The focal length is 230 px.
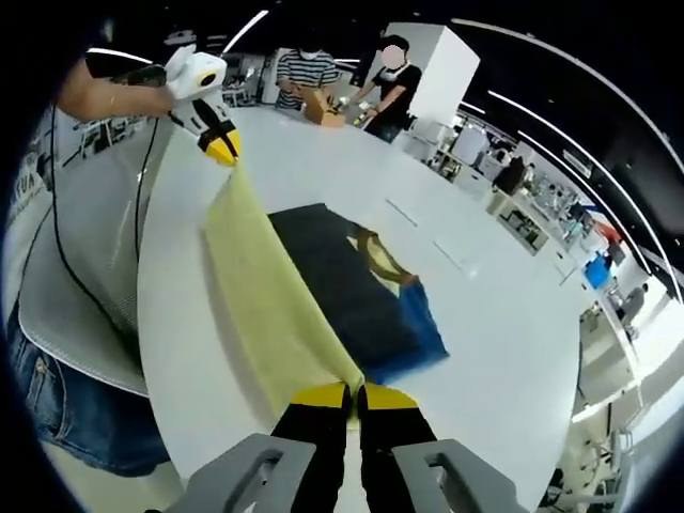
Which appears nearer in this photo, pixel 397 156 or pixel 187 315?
pixel 187 315

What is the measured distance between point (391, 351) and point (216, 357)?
8.00 inches

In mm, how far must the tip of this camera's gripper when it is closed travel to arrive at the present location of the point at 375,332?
152

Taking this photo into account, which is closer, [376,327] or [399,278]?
[376,327]

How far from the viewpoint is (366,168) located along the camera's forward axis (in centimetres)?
71.1

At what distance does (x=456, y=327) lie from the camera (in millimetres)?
335

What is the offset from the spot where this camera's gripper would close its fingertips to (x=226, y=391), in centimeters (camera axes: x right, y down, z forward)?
(-13.4, 5.7, 4.9)

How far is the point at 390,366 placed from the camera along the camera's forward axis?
9.92 inches

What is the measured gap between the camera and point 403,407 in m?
0.084

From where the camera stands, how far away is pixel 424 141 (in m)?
2.327

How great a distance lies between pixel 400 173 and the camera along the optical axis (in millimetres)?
779

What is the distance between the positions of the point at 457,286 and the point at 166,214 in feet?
1.925

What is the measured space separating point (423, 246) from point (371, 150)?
27.06 inches

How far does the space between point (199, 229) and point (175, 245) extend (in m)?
0.051

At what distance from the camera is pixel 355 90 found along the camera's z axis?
8.935 ft

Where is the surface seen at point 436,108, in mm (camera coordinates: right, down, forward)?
(1157, -2288, 2275)

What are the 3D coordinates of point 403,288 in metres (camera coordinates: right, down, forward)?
(0.082, 0.017, 0.347)

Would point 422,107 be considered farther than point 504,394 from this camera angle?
Yes

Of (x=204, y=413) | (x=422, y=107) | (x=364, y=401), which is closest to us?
(x=364, y=401)

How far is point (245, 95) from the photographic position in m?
3.652

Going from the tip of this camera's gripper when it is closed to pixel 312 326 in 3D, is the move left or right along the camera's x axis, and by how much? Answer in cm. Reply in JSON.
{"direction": "left", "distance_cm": 3.7}

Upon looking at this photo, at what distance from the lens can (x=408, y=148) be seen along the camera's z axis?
2.600 m

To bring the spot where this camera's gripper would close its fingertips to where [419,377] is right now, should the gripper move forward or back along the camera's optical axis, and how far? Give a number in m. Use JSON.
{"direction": "forward", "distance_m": 0.129}

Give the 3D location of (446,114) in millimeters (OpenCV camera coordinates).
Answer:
(1354, -2314, 2403)

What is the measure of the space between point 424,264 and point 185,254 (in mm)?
418

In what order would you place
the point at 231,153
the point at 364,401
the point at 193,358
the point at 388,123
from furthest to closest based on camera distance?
1. the point at 388,123
2. the point at 231,153
3. the point at 193,358
4. the point at 364,401

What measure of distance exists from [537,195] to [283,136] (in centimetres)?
527.2
